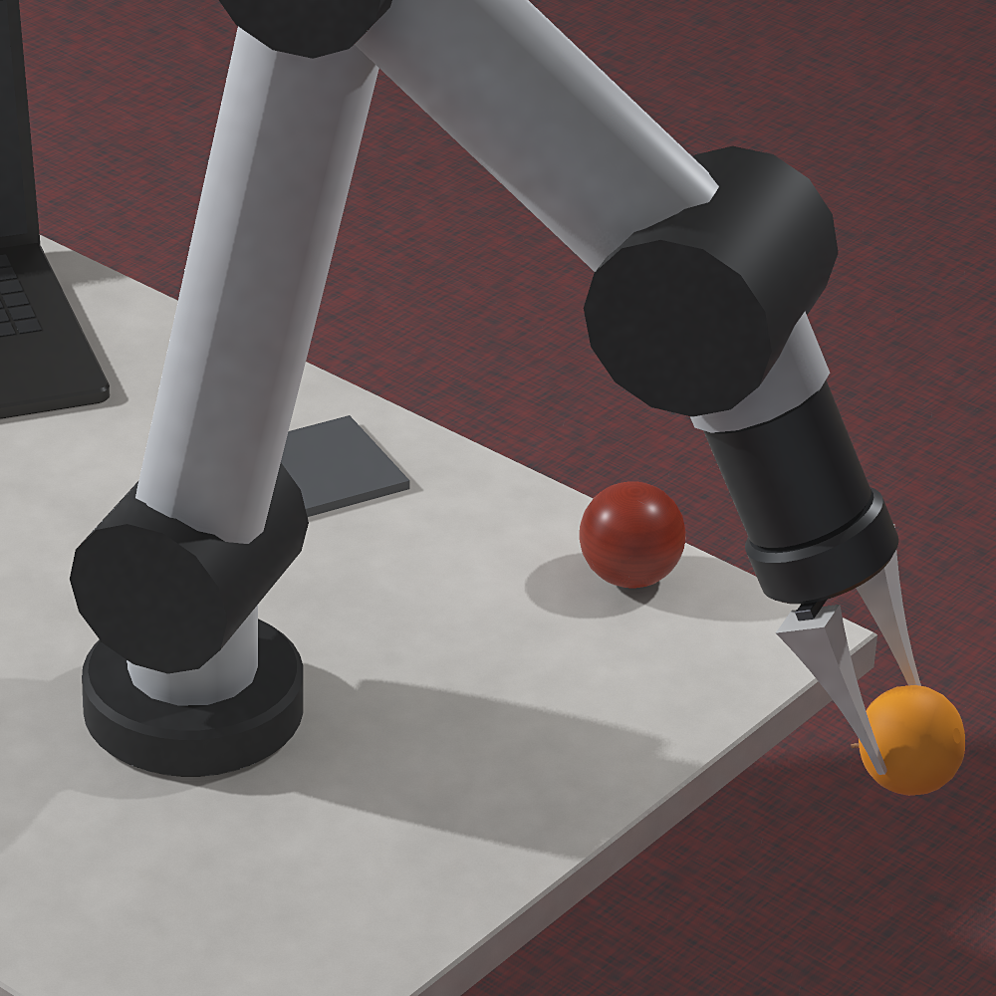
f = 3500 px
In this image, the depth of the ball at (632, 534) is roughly 7.3 feet.
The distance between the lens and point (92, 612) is 6.8 feet.
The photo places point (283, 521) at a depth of 6.8 feet.
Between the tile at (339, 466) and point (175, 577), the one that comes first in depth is point (175, 577).
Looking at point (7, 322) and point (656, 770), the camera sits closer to point (656, 770).
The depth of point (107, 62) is 15.3 feet.
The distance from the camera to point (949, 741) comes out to 6.3 feet.
